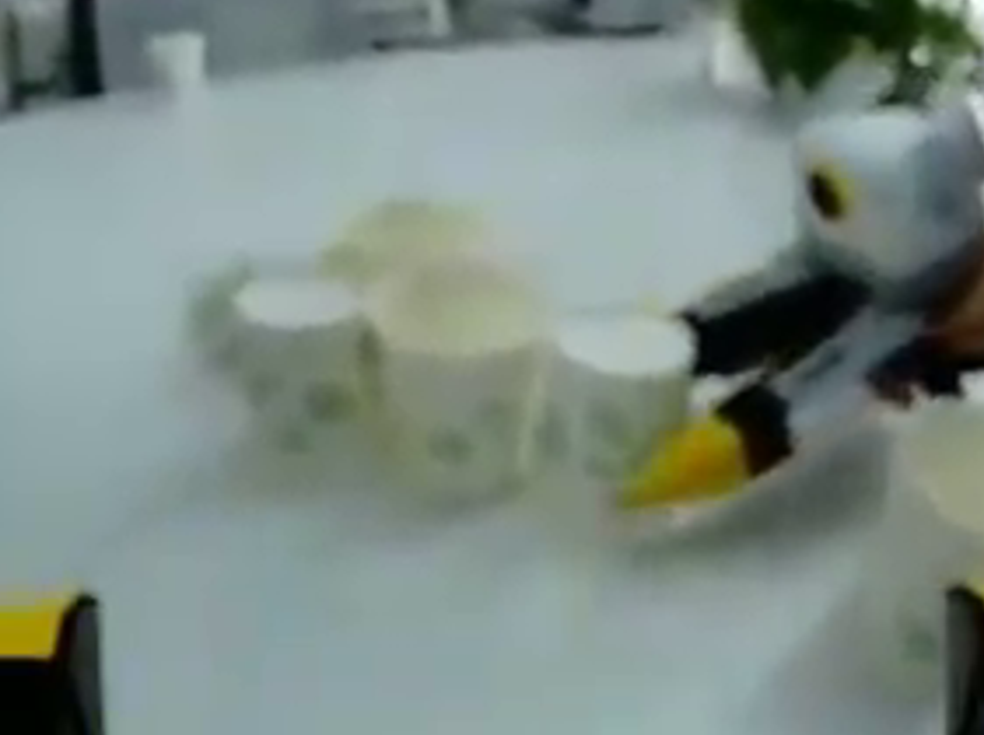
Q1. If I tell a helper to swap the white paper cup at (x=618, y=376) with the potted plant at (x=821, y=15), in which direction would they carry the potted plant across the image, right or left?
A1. left

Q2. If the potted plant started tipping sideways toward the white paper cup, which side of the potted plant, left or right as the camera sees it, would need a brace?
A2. left

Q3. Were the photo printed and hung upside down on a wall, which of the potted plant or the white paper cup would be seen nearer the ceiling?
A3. the white paper cup

